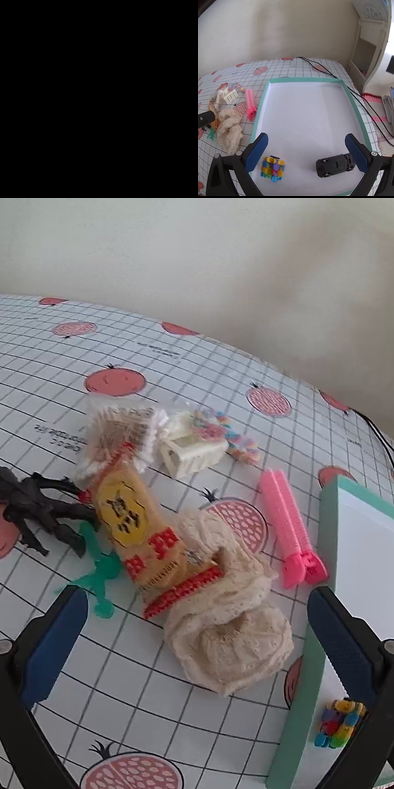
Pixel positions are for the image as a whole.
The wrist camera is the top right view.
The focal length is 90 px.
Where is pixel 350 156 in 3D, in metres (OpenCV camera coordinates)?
(0.094, 0.102, 0.120)

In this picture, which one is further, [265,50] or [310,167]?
[265,50]

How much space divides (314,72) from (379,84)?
0.255 meters

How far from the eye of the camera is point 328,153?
148 millimetres

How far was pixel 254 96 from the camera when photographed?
0.244 m

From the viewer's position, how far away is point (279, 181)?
114mm

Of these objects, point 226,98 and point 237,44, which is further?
point 237,44

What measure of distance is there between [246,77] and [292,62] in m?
0.219

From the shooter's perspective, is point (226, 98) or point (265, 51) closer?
point (226, 98)

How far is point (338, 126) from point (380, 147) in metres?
0.141

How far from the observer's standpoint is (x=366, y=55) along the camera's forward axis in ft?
1.269

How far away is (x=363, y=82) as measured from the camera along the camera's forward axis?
0.318 metres

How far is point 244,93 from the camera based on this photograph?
11.10 inches

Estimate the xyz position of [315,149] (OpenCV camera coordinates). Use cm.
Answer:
(3.6, 9.9, 15.6)

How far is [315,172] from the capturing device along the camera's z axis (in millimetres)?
125

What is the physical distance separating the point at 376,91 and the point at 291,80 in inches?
11.89

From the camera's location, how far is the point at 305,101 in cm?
24.3
